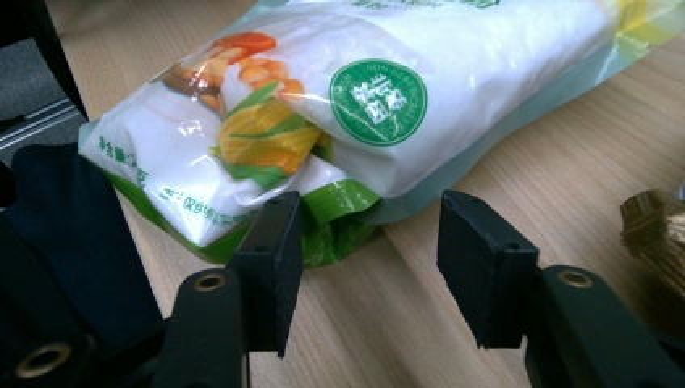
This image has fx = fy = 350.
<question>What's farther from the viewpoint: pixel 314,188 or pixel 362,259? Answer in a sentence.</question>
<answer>That would be pixel 362,259.</answer>
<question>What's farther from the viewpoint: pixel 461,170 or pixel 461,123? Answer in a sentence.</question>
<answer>That would be pixel 461,170.</answer>
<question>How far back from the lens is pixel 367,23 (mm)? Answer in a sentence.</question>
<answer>The camera is 91 mm from pixel 367,23.</answer>
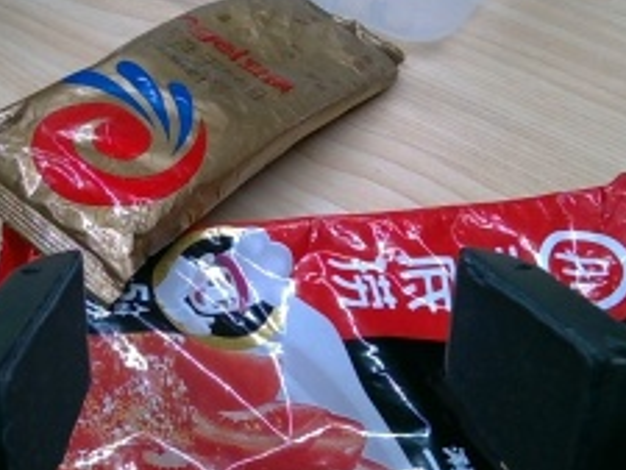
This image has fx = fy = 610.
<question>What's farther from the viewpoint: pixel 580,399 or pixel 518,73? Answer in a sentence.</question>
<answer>That would be pixel 518,73.</answer>
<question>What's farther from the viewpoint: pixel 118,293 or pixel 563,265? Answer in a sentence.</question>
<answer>That would be pixel 563,265.</answer>
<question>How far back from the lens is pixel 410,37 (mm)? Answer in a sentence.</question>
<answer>The camera is 290 mm from pixel 410,37.</answer>
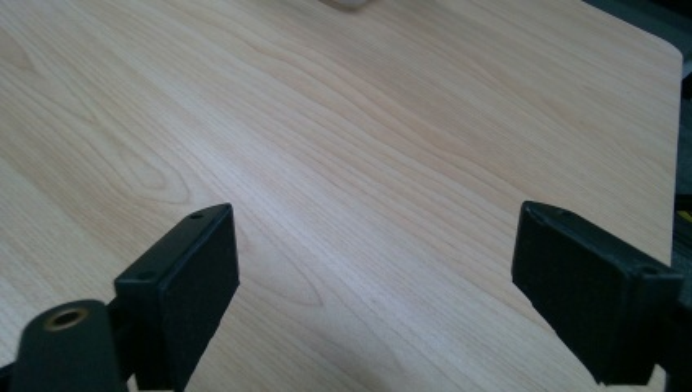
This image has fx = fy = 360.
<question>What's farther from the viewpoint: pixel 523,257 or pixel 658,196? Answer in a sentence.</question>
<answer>That would be pixel 658,196.</answer>
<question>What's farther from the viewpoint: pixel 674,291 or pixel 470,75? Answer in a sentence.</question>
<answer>That would be pixel 470,75.</answer>
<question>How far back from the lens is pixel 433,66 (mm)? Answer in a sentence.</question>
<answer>The camera is 268 mm from pixel 433,66.</answer>
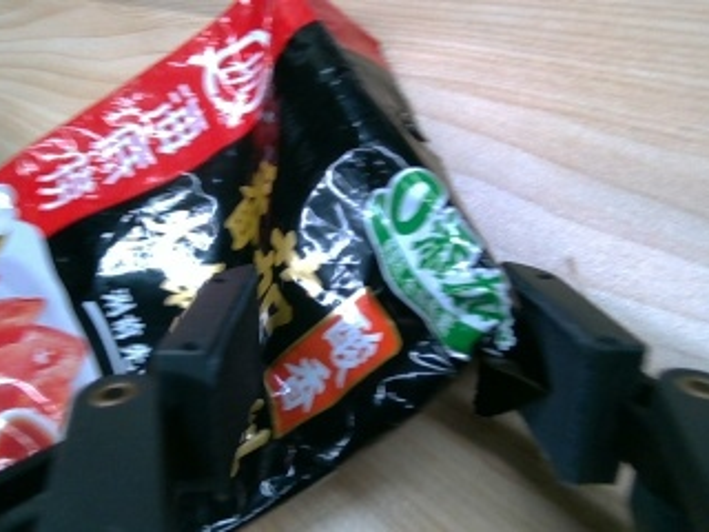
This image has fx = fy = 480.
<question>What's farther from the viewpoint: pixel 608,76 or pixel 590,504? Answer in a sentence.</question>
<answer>That would be pixel 608,76.</answer>
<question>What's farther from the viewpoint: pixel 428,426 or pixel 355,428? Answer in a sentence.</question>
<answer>That would be pixel 428,426.</answer>
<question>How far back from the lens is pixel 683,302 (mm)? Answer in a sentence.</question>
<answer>The camera is 100 mm from pixel 683,302.</answer>
